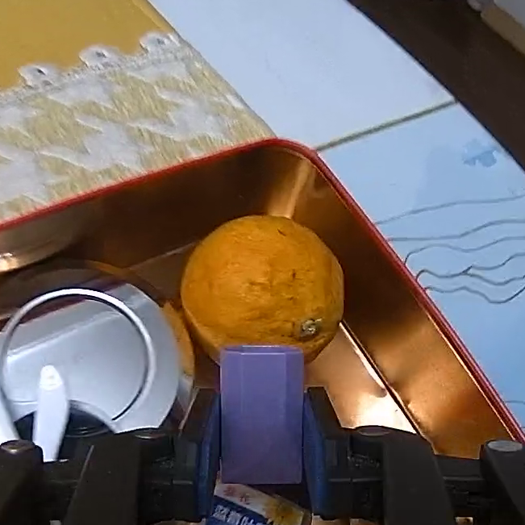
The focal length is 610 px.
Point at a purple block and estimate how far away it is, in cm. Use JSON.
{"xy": [260, 409], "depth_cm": 14.1}
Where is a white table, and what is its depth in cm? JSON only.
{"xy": [266, 30], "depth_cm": 34.9}
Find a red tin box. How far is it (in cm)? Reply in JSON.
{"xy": [71, 207], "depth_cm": 17.9}
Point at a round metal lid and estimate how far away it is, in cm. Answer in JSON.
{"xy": [79, 348], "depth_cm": 18.3}
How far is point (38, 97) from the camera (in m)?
0.278
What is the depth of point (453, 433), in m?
0.193
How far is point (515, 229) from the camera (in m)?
0.300
